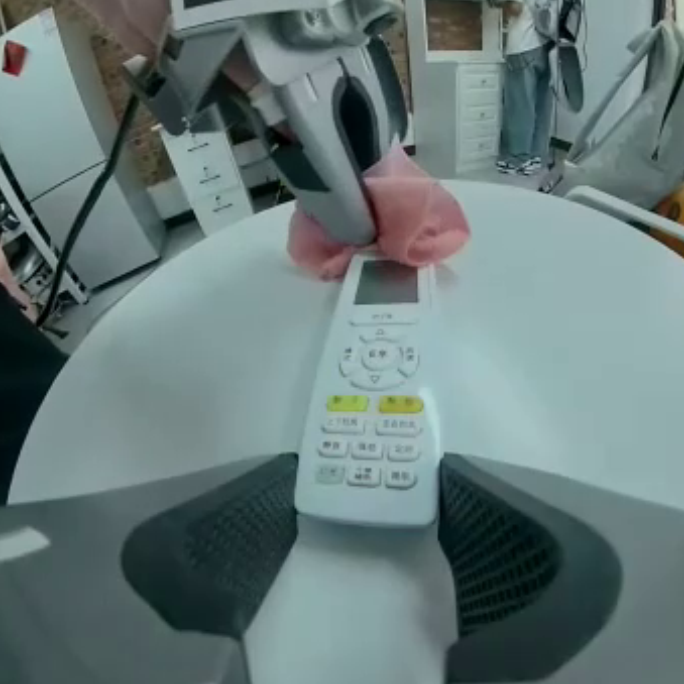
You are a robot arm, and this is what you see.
The width of the remote is 48 millimetres.
The distance from the pink cloth at pixel column 422, row 226 to the remote at pixel column 368, row 452 is 118 millimetres.
Comparing the remote and the pink cloth at pixel column 422, row 226, the smaller distance from the camera belongs to the remote.
